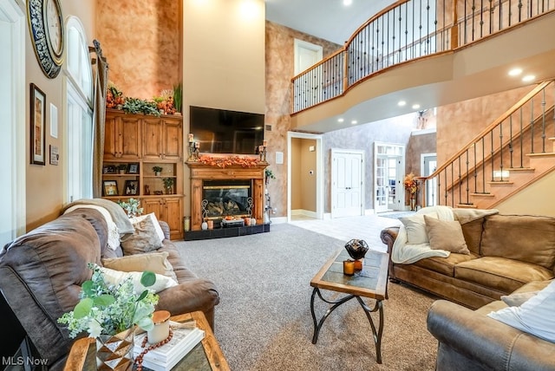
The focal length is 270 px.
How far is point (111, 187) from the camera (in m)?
5.105
